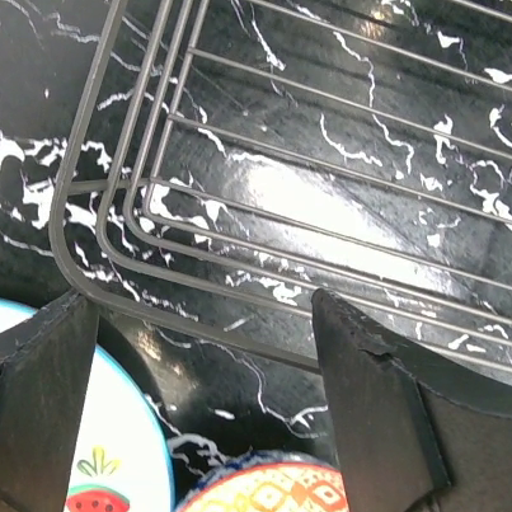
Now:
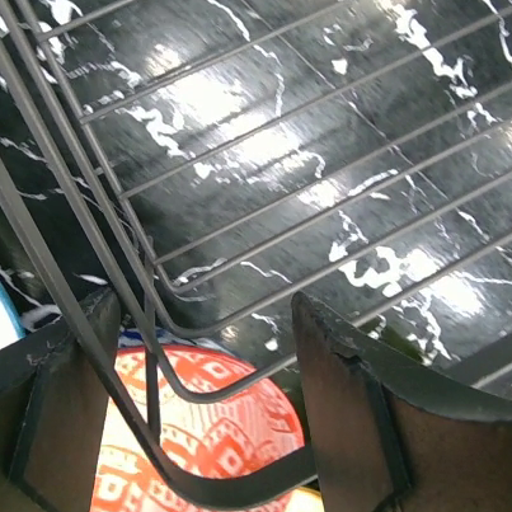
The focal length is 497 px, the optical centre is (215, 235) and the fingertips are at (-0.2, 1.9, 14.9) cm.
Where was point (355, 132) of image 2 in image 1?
[449, 293]
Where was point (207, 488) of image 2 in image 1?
out of view
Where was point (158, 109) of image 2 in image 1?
[281, 279]
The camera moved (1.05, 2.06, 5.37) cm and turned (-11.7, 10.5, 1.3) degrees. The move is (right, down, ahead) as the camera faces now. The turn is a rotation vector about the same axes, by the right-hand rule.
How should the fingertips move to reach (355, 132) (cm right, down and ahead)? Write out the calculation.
Same point in image 1: (449, 293)
Lens distortion: small
Without the rotation = (449, 293) rotated by (11.7, -10.5, -1.3) degrees = (345, 186)
Parallax in y = 186 − 132 = 54 px
Pixels from centre = 186 − 235 = -49 px
Depth = (focal length × move down − pixels from centre × move ahead) ÷ parallax = (497 × 2.06 − (-49) × 5.37) ÷ 54 = (1023.82 − (-263.13)) ÷ 54 = 1286.95 ÷ 54 = 23.8 cm
Right of the camera = (x − centre x) × depth ÷ focal length = (355 − 215) × 23.8 ÷ 497 = 6.7 cm
Down from the camera = (y − centre y) × depth ÷ focal length = (132 − 235) × 23.8 ÷ 497 = -4.9 cm
Offset = (right, down, depth) − fingertips = (6.7, -4.9, 23.8) − (-0.2, 1.9, 14.9) = (6.9, -6.8, 8.9) cm
Between the fingers? no
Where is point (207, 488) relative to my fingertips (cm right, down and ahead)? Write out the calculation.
Same point in image 1: out of view, so can't triangulate
Depth by eye ≈ 13.4 cm
Right of the camera = (x − centre x) × depth ÷ focal length = (207 − 215) × 13.4 ÷ 497 = -0.2 cm
Down from the camera = (y − centre y) × depth ÷ focal length = (488 − 235) × 13.4 ÷ 497 = 6.8 cm
Offset = (right, down, depth) − fingertips = (-0.2, 6.8, 13.4) − (-0.2, 1.9, 14.9) = (0.0, 4.9, -1.5) cm
Between the fingers? no
